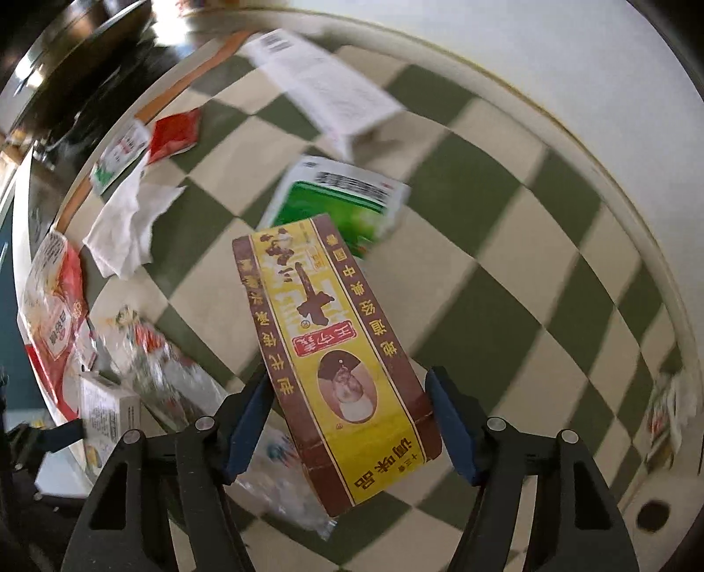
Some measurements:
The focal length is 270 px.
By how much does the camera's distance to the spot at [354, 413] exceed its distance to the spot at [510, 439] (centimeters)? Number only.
3.4
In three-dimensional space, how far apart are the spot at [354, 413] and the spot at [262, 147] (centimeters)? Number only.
21.5
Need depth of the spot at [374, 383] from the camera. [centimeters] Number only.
10.5
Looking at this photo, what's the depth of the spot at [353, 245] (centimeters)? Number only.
18.1
